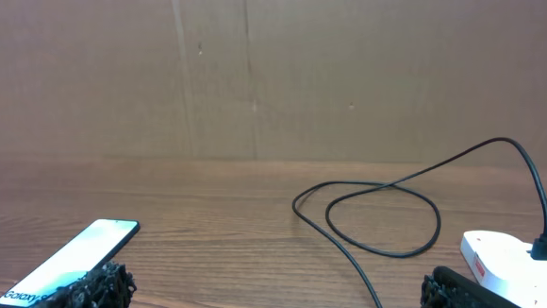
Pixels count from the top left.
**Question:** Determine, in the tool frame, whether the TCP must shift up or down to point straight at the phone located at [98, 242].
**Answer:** Down.

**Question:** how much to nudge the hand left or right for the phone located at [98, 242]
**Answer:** Left 24.8 cm.

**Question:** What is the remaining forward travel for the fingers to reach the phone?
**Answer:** 25.7 cm.

